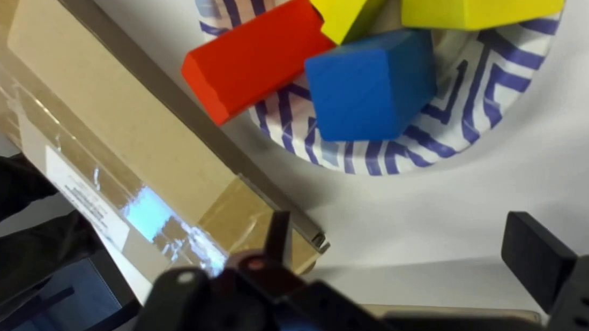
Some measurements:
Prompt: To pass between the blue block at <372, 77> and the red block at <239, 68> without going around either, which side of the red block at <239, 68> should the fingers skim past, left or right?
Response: right

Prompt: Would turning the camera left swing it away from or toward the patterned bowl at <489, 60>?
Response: away from

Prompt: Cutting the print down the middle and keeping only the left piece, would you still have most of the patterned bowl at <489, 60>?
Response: no

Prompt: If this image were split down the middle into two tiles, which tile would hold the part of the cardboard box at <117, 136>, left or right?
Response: left

